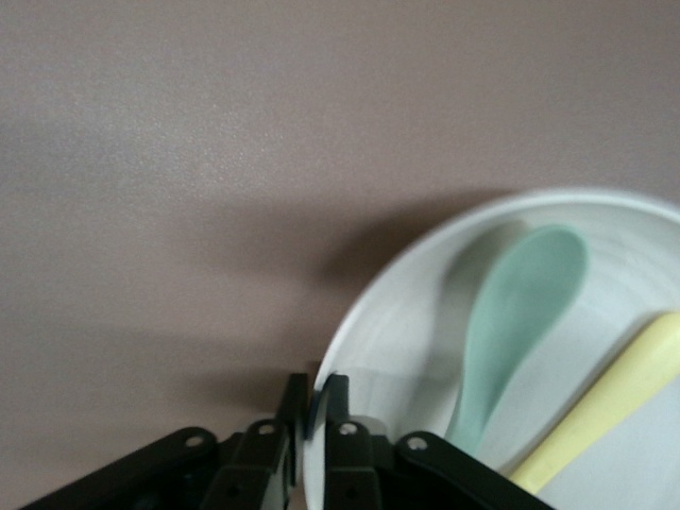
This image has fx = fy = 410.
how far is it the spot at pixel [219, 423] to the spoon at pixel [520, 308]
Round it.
~0.13 meters
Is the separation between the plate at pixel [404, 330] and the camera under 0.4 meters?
Yes
